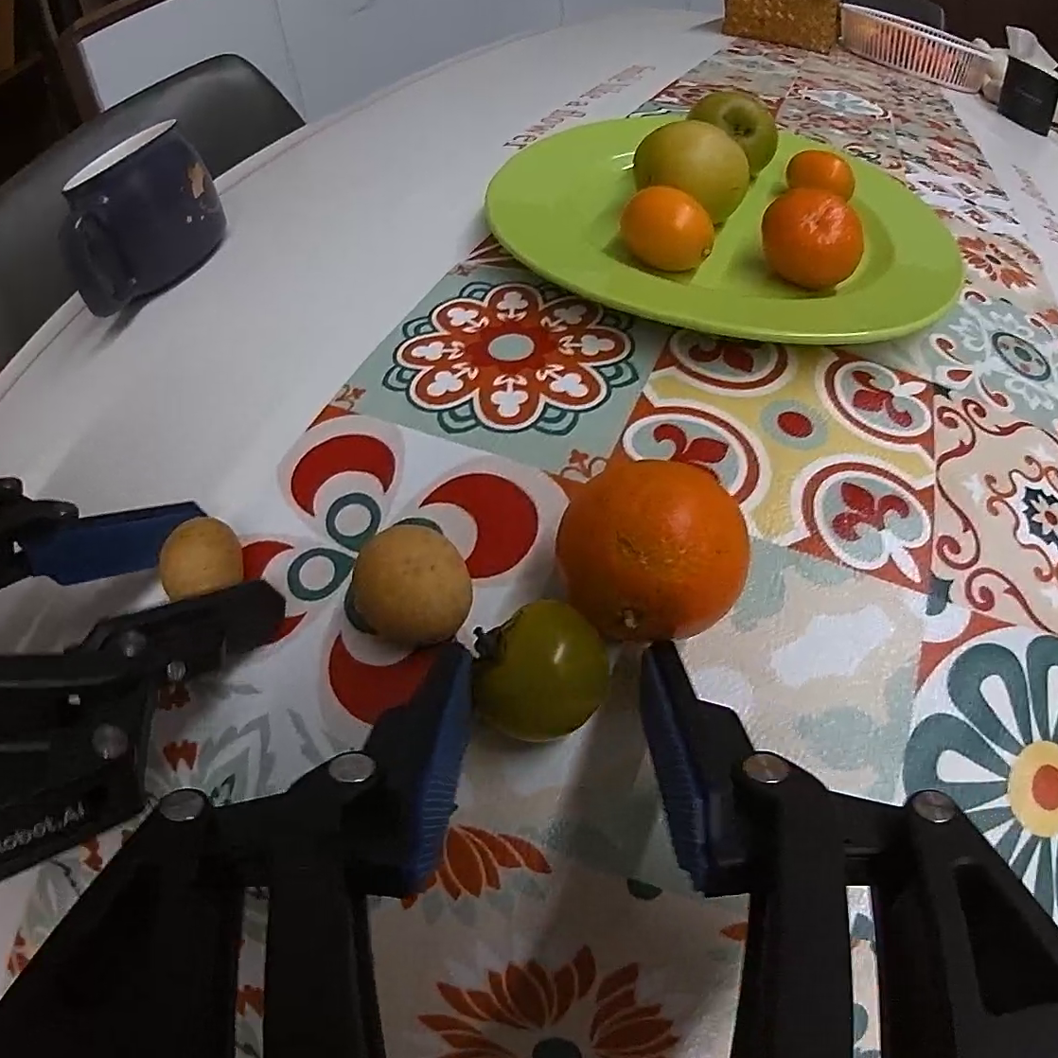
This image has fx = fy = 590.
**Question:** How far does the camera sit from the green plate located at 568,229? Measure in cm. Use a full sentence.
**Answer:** Along the camera's viewing axis, the green plate located at 568,229 is 22.7 cm out.

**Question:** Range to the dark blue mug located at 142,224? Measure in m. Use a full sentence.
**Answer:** The dark blue mug located at 142,224 appears at a camera distance of 0.224 m.

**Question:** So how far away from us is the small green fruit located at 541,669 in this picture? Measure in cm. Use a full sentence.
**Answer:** The z-distance from the camera to the small green fruit located at 541,669 is 10.9 cm.

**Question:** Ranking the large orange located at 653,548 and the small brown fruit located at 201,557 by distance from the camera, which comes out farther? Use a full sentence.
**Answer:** Of the large orange located at 653,548 and the small brown fruit located at 201,557, the one sitting further away is the small brown fruit.

